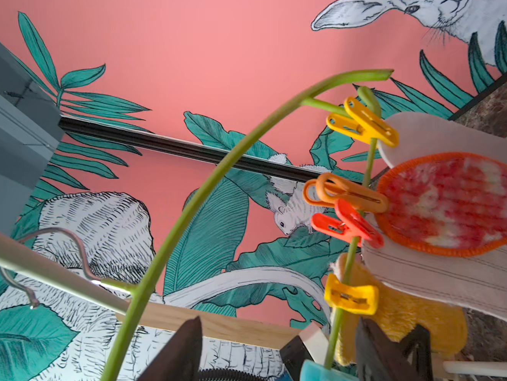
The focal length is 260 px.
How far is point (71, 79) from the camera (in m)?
0.618
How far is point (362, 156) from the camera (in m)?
0.690
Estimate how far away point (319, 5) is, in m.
0.369
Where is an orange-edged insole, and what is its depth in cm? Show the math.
Location: (466, 204)
Endpoints: (476, 254), (482, 156)
Span in pixels = sqrt((482 - 476)^2 + (254 - 156)^2) = 98 px
Actual span ≈ 7.4 cm
Distance = focal length * actual span / span in pixels = 260 * 7.4 / 98 = 19.6 cm
